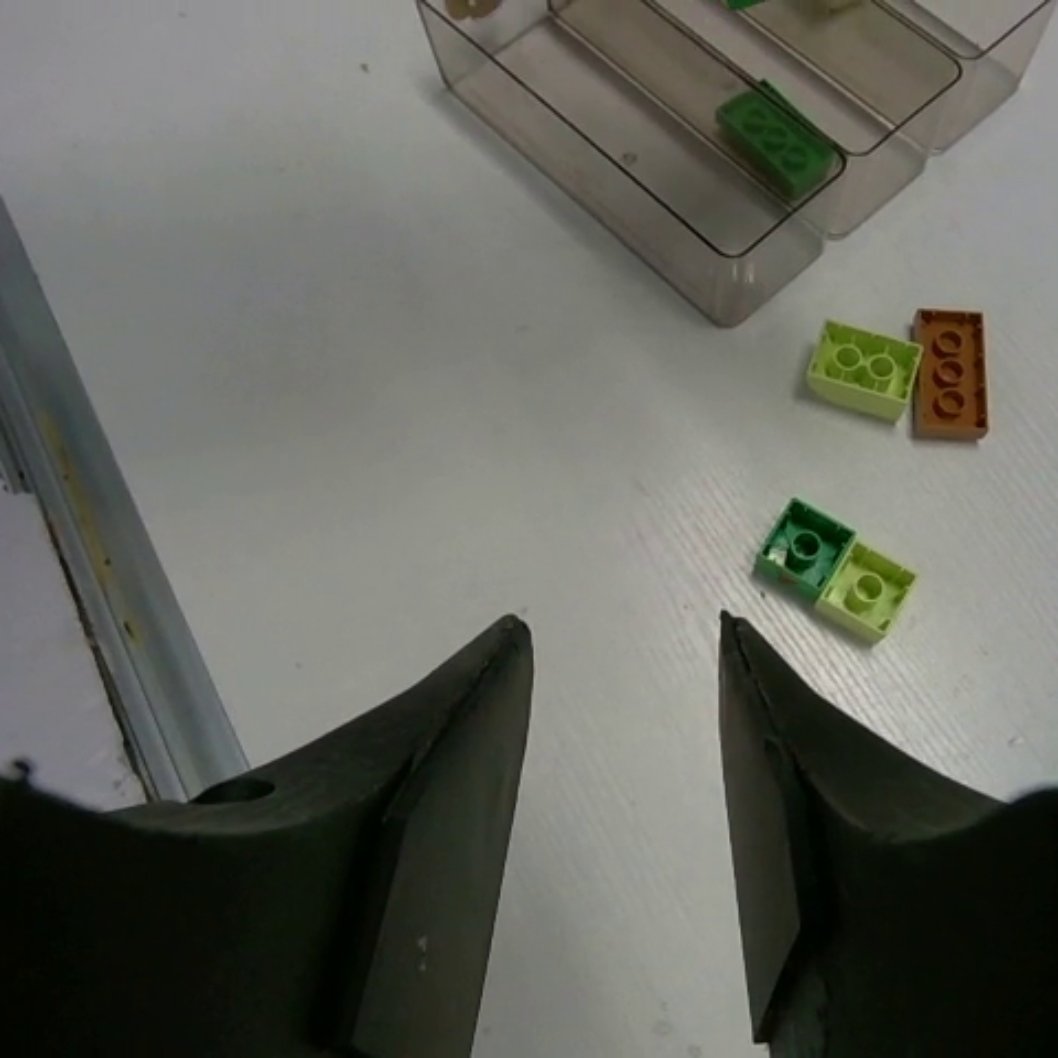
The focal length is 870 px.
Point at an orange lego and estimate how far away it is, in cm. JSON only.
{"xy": [951, 402], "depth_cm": 40.9}
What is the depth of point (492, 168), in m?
0.466
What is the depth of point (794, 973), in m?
0.074
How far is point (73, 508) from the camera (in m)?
0.412
